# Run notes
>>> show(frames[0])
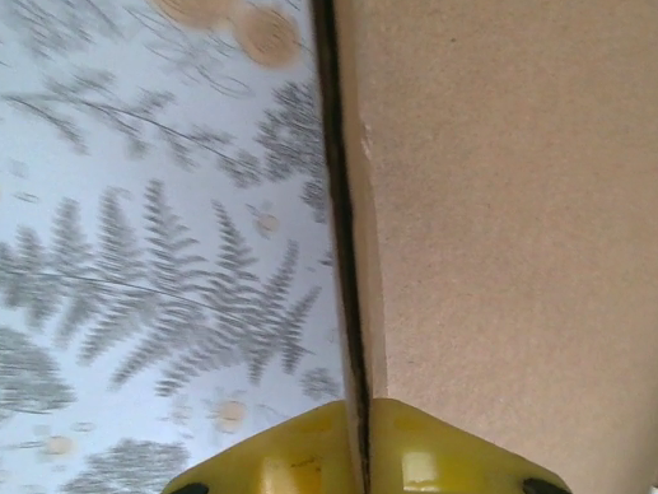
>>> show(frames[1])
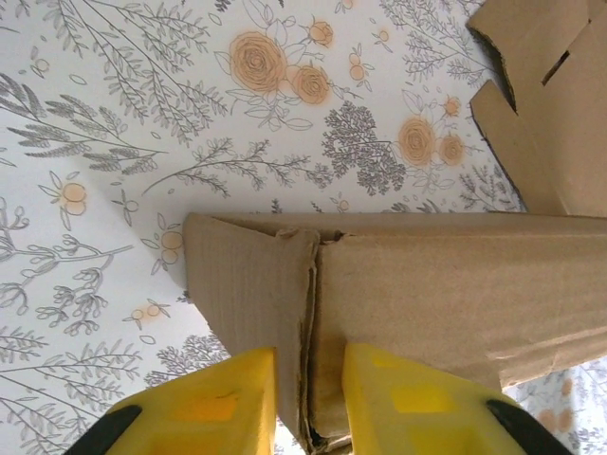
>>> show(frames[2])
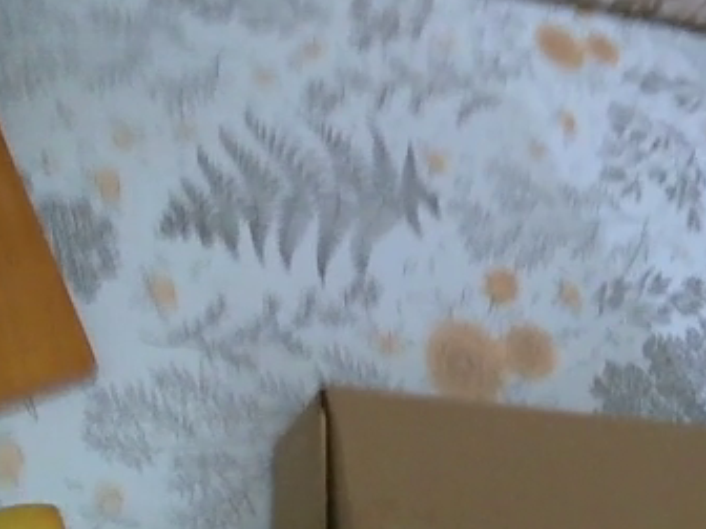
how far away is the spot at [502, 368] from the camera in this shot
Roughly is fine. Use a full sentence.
Seen from the camera, the spot at [502, 368] lies at a depth of 0.42 metres.
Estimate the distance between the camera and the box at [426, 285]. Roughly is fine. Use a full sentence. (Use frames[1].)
The box at [426, 285] lies at roughly 0.11 metres from the camera.
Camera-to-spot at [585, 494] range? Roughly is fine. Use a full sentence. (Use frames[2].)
From where the picture was taken, the spot at [585, 494] is about 0.32 metres away.
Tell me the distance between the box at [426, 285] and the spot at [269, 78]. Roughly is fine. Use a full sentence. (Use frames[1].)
The direct distance between the box at [426, 285] and the spot at [269, 78] works out to 0.19 metres.
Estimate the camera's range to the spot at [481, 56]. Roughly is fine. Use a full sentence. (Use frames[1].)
The range from the camera to the spot at [481, 56] is 0.35 metres.
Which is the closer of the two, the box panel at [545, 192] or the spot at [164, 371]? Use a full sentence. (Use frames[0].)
Between the spot at [164, 371] and the box panel at [545, 192], the nearer to the camera turns out to be the box panel at [545, 192].
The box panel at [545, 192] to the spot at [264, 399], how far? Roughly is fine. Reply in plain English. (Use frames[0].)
Straight-line distance, the box panel at [545, 192] to the spot at [264, 399]: 0.17 metres.
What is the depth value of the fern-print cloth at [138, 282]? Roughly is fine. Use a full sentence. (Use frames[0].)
From where the picture was taken, the fern-print cloth at [138, 282] is about 0.24 metres away.
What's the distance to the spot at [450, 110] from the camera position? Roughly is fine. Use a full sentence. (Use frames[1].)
The distance between the lens and the spot at [450, 110] is 0.33 metres.
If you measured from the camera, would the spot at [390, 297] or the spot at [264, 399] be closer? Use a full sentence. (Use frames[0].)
Weighing the spot at [390, 297] against the spot at [264, 399] for camera distance, the nearer is the spot at [390, 297].
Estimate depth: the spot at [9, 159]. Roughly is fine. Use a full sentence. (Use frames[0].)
The depth of the spot at [9, 159] is 0.22 metres.
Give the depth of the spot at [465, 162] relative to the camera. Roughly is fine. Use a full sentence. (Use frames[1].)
Along the camera's viewing axis, the spot at [465, 162] is 0.34 metres out.
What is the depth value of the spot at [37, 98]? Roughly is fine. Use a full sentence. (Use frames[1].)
The range from the camera to the spot at [37, 98] is 0.19 metres.
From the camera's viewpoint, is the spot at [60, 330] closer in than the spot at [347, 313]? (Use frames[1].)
no
